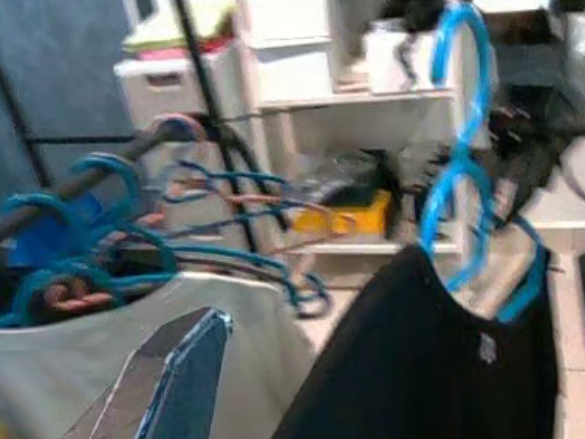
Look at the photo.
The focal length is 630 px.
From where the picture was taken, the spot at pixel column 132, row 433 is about 75 millimetres away.
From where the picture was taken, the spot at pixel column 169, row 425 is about 81 millimetres away.
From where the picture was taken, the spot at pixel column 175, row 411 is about 83 millimetres away.
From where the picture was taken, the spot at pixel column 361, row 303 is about 261 millimetres away.
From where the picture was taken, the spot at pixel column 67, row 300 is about 515 millimetres away.
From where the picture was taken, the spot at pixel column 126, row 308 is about 504 millimetres away.
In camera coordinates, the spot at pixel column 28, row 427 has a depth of 496 millimetres.
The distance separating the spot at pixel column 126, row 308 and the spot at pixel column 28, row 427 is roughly 114 millimetres.
